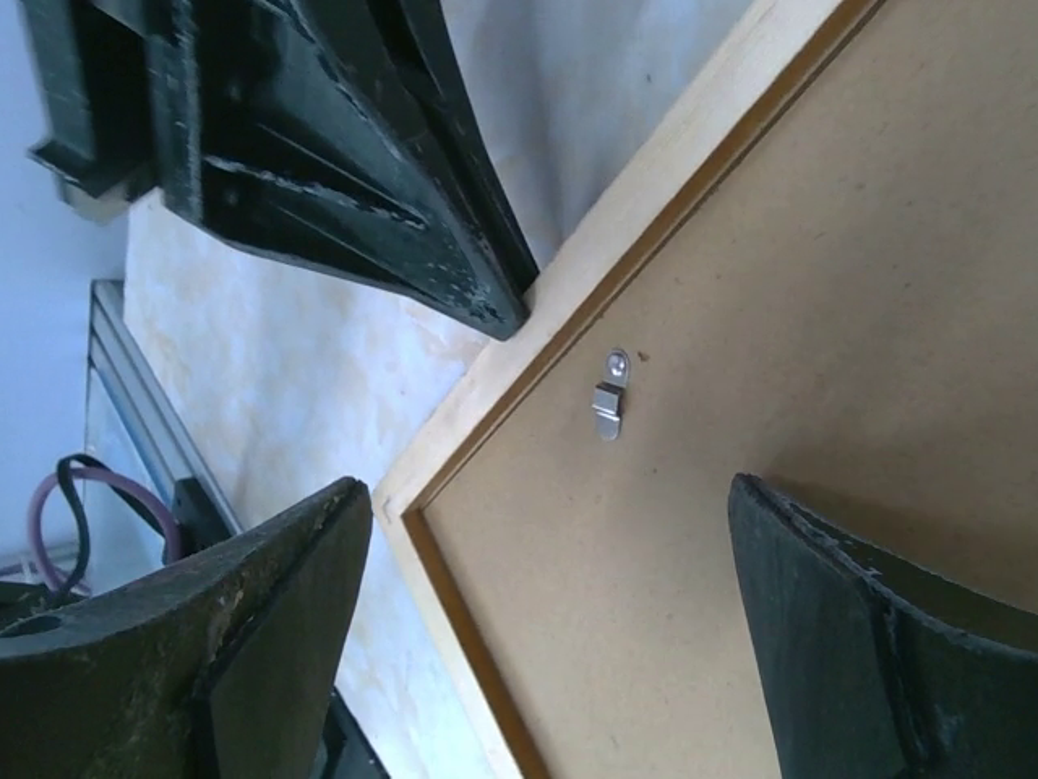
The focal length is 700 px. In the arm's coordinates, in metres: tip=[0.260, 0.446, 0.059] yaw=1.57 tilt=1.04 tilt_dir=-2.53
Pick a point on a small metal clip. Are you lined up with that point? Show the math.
Small metal clip: pixel (610, 395)
Spot straight below the gripper: (645, 469)
Error right in the image ≈ -0.009 m
Error up in the image ≈ 0.018 m
Image right, in the arm's axes = (cos(yaw), sin(yaw)) = (cos(1.57), sin(1.57)) = (0.001, 1.000)
Image up, in the arm's axes = (-sin(yaw), cos(yaw)) = (-1.000, 0.001)
Move = error right × image right + error up × image up = -0.009 × (0.001, 1.000) + 0.018 × (-1.000, 0.001) = (-0.018, -0.009) m
New position = tip + move = (0.260, 0.446) + (-0.018, -0.009) = (0.242, 0.437) m
Length of the move = √((-0.018)² + (-0.009)²) = 0.02012 m
Lined up (within 0.02 m)? 0.02012 ≥ 0.02, so no
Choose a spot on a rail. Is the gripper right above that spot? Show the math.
Rail: pixel (596, 262)
Spot straight below the gripper: (645, 469)
Error right in the image ≈ -0.005 m
Error up in the image ≈ 0.050 m
Image right, in the arm's axes = (cos(yaw), sin(yaw)) = (cos(1.57), sin(1.57)) = (0.001, 1.000)
Image up, in the arm's axes = (-sin(yaw), cos(yaw)) = (-1.000, 0.001)
Move = error right × image right + error up × image up = -0.005 × (0.001, 1.000) + 0.050 × (-1.000, 0.001) = (-0.050, -0.005) m
New position = tip + move = (0.260, 0.446) + (-0.050, -0.005) = (0.210, 0.441) m
Length of the move = √((-0.050)² + (-0.005)²) = 0.050 m
Lined up (within 0.02 m)? 0.050 ≥ 0.02, so no
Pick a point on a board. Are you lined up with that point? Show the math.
Board: pixel (936, 294)
Spot straight below the gripper: (645, 469)
Error right in the image ≈ 0.065 m
Error up in the image ≈ 0.040 m
Image right, in the arm's axes = (cos(yaw), sin(yaw)) = (cos(1.57), sin(1.57)) = (0.001, 1.000)
Image up, in the arm's axes = (-sin(yaw), cos(yaw)) = (-1.000, 0.001)
Move = error right × image right + error up × image up = 0.065 × (0.001, 1.000) + 0.040 × (-1.000, 0.001) = (-0.040, 0.065) m
New position = tip + move = (0.260, 0.446) + (-0.040, 0.065) = (0.220, 0.511) m
Length of the move = √((-0.040)² + 0.065²) = 0.076 m
Lined up (within 0.02 m)? 0.076 ≥ 0.02, so no
